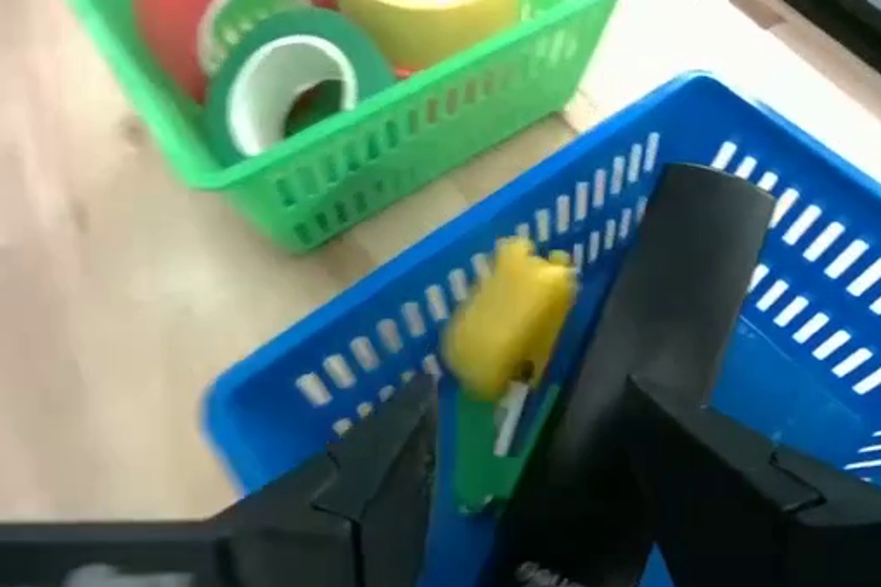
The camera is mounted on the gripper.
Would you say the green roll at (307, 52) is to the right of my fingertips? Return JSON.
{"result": false}
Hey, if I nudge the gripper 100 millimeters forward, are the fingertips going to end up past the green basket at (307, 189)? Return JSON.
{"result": true}
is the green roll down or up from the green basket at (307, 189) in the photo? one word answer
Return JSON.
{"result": "up"}
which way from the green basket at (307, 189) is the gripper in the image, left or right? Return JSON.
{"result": "right"}
